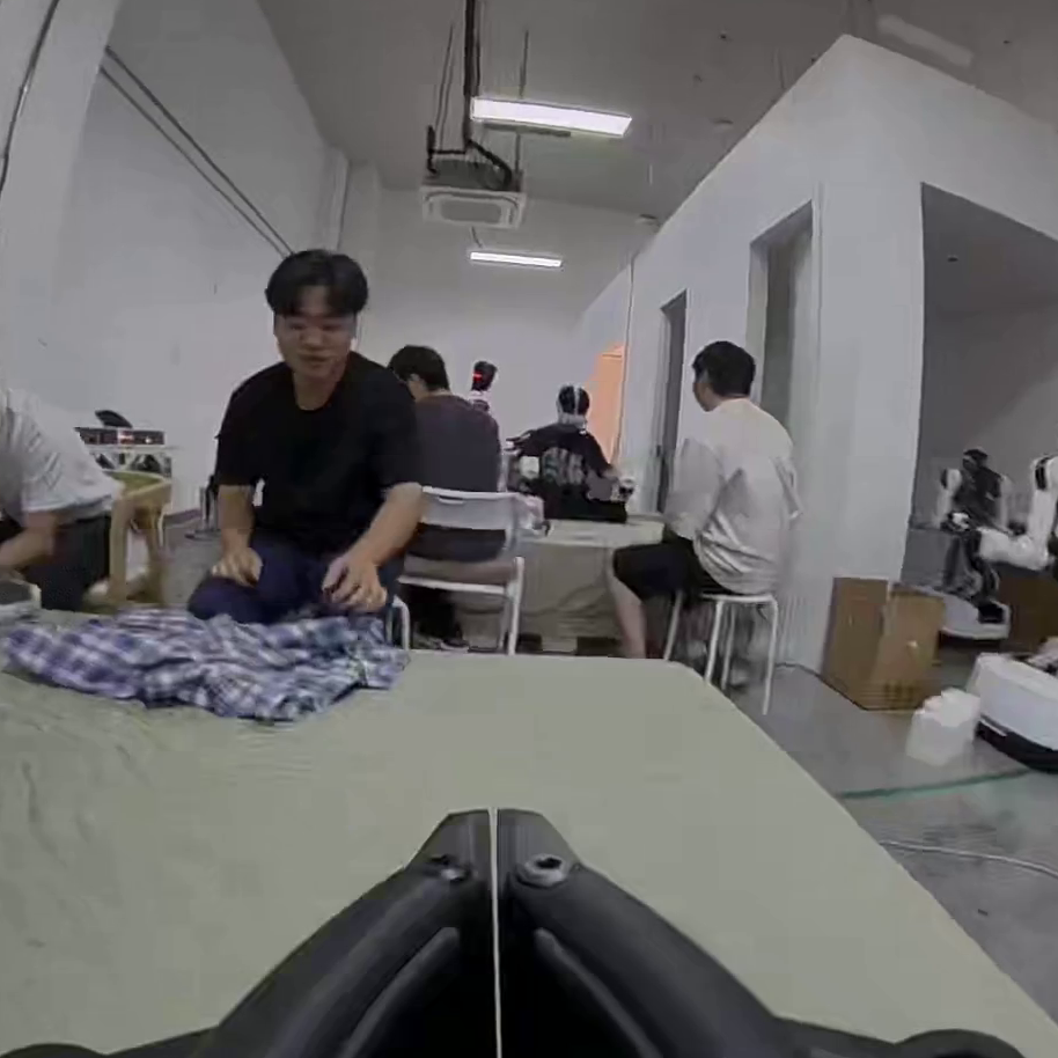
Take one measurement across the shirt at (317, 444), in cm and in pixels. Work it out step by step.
Actual span ~ 41.3 cm
Endpoints: (260, 499), (392, 374)
Span in pixels = sqrt((392 - 260)**2 + (499 - 374)**2) = 182 px
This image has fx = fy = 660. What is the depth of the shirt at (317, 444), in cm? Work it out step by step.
Depth = focal length * actual span / span in pixels = 660 * 41.3 / 182 = 149.8 cm
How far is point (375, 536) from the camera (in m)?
1.314
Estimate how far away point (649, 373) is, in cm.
600.2
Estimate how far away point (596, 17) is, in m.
5.292
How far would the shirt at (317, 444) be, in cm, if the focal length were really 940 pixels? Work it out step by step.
Depth = focal length * actual span / span in pixels = 940 * 41.3 / 182 = 213.3 cm
